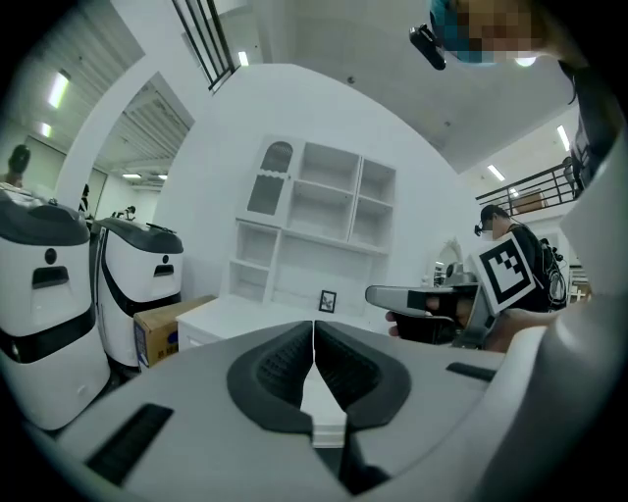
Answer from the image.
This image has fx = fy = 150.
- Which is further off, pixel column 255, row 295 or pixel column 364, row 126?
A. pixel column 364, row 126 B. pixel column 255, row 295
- A. pixel column 364, row 126
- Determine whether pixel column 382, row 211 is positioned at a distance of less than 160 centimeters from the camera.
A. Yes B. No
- A. Yes
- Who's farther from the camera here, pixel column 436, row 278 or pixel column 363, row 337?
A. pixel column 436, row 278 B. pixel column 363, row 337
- A. pixel column 436, row 278
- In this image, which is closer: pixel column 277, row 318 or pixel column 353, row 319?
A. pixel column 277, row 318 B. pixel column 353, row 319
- A. pixel column 277, row 318
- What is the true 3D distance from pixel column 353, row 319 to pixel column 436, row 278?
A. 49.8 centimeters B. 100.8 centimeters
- B. 100.8 centimeters
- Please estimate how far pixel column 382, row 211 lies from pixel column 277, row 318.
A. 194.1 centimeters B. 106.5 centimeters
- B. 106.5 centimeters
